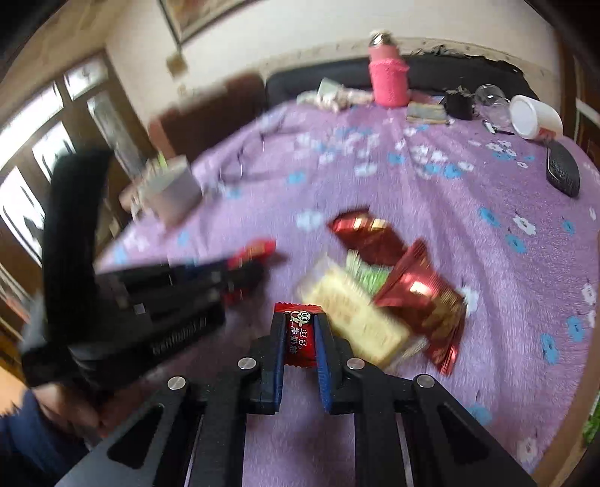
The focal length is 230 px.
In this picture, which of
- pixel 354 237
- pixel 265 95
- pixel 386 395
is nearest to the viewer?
pixel 386 395

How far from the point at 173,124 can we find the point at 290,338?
137.4 cm

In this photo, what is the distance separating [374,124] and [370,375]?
40.1 cm

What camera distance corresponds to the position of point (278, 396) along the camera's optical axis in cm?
6.7

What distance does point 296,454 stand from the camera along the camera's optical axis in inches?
3.71

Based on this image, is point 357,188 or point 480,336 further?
point 357,188

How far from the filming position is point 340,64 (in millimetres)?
1034

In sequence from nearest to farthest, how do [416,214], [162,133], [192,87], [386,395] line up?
1. [386,395]
2. [416,214]
3. [162,133]
4. [192,87]

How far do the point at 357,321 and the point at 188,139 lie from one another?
141.4 cm

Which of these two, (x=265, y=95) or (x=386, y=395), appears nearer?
(x=386, y=395)

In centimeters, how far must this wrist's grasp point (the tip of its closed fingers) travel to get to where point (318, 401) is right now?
4.9

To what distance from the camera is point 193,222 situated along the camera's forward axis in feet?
0.885

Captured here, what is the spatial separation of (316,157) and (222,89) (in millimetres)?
1404

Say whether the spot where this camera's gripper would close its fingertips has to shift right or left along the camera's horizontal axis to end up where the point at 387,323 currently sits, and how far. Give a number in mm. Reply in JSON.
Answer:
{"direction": "right", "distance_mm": 47}

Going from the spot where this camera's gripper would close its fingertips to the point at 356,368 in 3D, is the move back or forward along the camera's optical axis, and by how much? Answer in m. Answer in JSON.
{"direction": "back", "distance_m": 0.054}

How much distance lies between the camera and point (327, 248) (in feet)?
0.609

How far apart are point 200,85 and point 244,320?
2.481 meters

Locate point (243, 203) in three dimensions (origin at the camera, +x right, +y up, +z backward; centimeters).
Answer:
(-6.5, 6.7, -27.2)

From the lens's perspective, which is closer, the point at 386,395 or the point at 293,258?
the point at 386,395

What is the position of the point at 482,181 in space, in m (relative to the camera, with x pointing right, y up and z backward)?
(0.202, 0.084, -0.179)

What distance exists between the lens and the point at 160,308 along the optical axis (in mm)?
97

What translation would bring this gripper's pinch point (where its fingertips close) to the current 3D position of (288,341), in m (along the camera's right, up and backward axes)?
(-0.005, -0.007, 0.014)

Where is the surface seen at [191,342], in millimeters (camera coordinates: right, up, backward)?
(-48, -39, -94)

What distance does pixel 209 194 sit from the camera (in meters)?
0.299

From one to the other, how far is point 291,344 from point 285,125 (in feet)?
1.544

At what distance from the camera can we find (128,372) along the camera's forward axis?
7.0 centimetres

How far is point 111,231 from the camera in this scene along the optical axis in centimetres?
222.2
